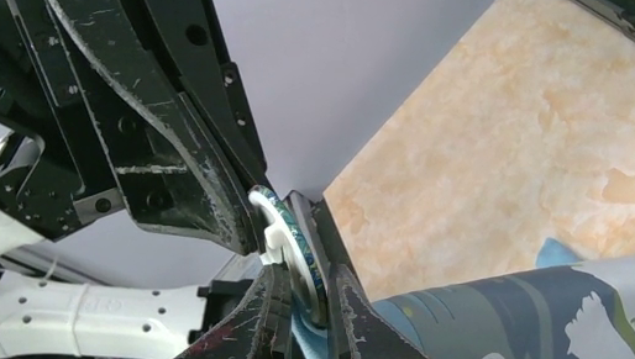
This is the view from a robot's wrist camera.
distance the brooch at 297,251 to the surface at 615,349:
12.4 centimetres
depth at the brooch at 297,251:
14.0 centimetres
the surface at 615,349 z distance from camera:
18.1 centimetres
